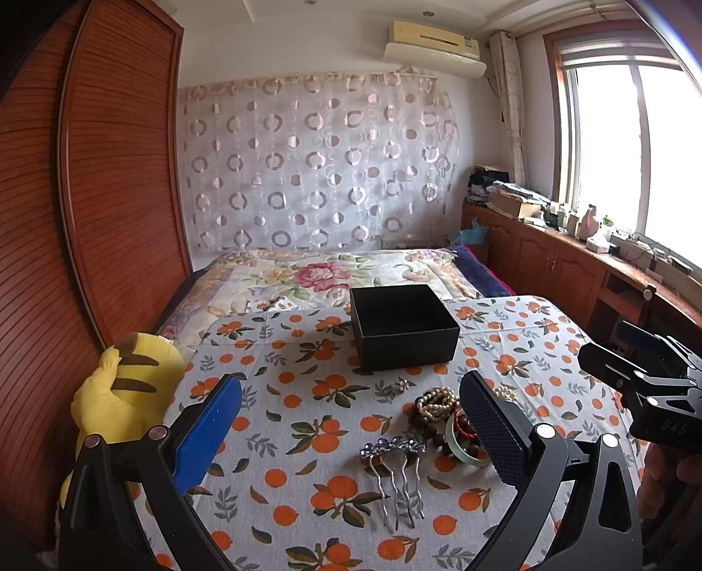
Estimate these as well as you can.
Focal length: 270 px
Along the camera's viewing axis, the flowered bed at x=325, y=277 is 124.5cm out.
The range offset of the orange-print tablecloth at x=281, y=395 beyond the silver hair comb at x=395, y=475 is 9.0cm.
The range from the camera to the point at x=485, y=206 is 194.3cm.
In this image, the depth of the small brooch at x=399, y=385 is roughly 31.0cm.
